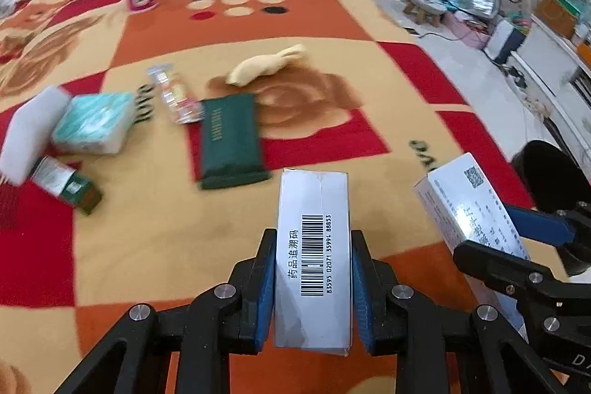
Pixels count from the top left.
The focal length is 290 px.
will need to grip the barcoded box, how wide is it
I need it in centimetres. Leave out the unit.
Answer: 3
Between the bed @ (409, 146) and the barcoded box, which is nearer the lens?
Answer: barcoded box
